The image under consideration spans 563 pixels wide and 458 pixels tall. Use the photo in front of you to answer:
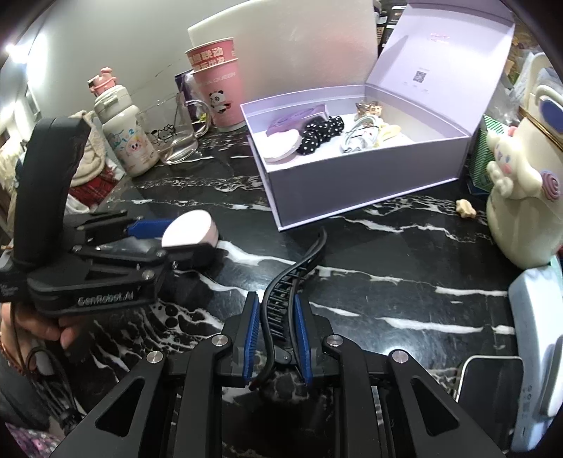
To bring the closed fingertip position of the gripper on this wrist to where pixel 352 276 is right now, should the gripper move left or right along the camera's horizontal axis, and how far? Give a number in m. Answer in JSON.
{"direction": "right", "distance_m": 0.051}

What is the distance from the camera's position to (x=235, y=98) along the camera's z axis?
31.4 cm

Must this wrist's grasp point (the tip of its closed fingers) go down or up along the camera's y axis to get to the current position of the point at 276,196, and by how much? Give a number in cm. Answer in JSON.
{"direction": "up", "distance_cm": 6.9}

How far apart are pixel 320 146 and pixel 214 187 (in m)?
0.143

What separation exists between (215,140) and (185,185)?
13.6 centimetres

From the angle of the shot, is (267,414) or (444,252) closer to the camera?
(267,414)

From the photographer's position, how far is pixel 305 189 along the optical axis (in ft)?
0.513

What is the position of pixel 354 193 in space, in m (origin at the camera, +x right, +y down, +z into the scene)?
(0.064, -0.039, 0.170)

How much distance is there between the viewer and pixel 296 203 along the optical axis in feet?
0.544

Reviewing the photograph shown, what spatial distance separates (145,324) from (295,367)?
0.411 feet

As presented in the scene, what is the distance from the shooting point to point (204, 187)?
25.1 centimetres

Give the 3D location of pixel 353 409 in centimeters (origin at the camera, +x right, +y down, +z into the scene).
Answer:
(2.1, 4.7, 4.4)

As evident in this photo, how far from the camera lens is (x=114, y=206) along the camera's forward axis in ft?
0.949

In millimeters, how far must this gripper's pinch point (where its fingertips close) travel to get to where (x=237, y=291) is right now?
39

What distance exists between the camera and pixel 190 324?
0.143 meters

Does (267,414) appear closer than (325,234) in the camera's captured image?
Yes

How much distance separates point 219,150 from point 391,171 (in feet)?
0.843

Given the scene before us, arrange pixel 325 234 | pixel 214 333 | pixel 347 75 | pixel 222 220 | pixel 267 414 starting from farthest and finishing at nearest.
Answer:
pixel 347 75
pixel 222 220
pixel 325 234
pixel 214 333
pixel 267 414

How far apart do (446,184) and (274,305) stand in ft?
0.733

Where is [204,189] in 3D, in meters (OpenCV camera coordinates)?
(-0.088, -0.062, 0.248)

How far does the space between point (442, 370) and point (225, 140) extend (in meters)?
0.406

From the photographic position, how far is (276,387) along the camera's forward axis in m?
0.108

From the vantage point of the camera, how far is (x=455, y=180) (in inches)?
7.20

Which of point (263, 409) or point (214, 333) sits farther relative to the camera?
point (214, 333)

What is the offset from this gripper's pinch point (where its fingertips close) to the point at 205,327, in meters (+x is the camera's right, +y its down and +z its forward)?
(-0.053, 0.025, 0.011)

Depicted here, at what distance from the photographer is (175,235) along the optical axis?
0.560ft

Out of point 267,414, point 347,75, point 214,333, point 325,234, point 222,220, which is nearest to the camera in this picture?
point 267,414
